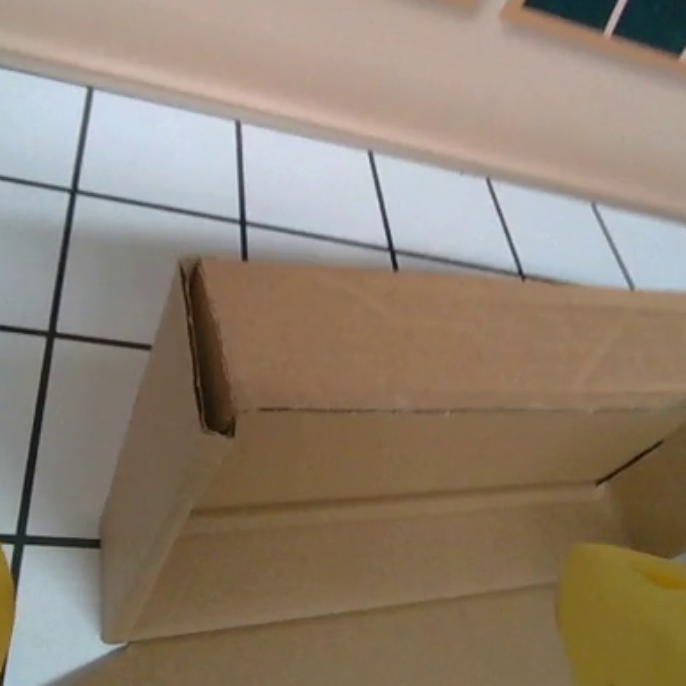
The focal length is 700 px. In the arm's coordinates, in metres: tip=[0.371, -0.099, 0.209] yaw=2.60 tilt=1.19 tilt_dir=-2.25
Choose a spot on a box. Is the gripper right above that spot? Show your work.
Box: at (370, 458)
Spot straight below the gripper: below the picture
Error right in the picture ≈ 0.091 m
Error up in the picture ≈ 0.113 m
Picture right, in the arm's axes = (cos(yaw), sin(yaw)) = (cos(2.60), sin(2.60)) = (-0.857, 0.516)
Picture up, in the arm's axes = (-sin(yaw), cos(yaw)) = (-0.516, -0.857)
Move = error right · picture right + error up · picture up = 0.091 · (-0.857, 0.516) + 0.113 · (-0.516, -0.857) = (-0.136, -0.050) m
New position = tip + move = (0.371, -0.099) + (-0.136, -0.050) = (0.235, -0.149) m
Length of the move = √((-0.136)² + (-0.050)²) = 0.145 m
Lined up (within 0.02 m)? 0.145 ≥ 0.02, so no
